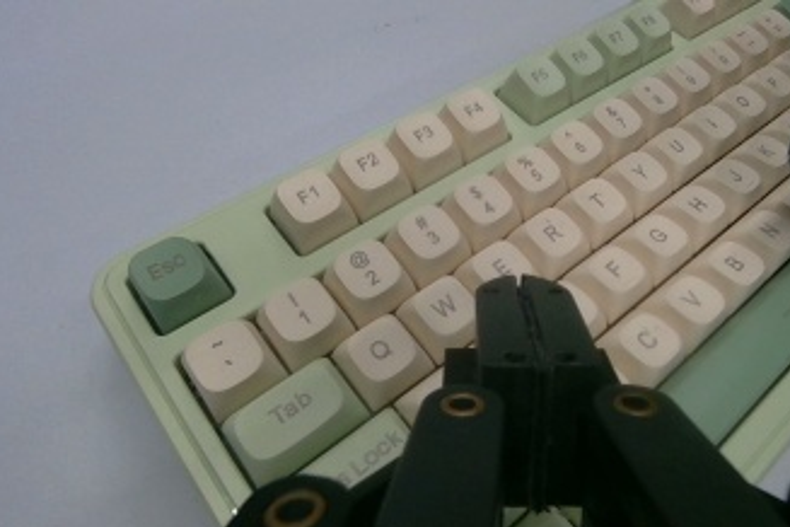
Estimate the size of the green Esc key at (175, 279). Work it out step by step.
Real size ≈ 1.9 cm
Endpoints: (155, 245), (197, 316)
Apparent size = √((197 - 155)² + (316 - 245)²) = 82 px
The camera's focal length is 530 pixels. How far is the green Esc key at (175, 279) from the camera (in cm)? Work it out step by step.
Distance = focal length · real size / apparent size = 530 · 1.9 / 82 = 12.3 cm
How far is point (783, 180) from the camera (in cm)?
17.1
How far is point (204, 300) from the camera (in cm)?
12.6
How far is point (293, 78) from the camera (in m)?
0.223
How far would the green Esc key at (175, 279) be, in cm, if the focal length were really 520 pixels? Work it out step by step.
Distance = focal length · real size / apparent size = 520 · 1.9 / 82 = 12.0 cm
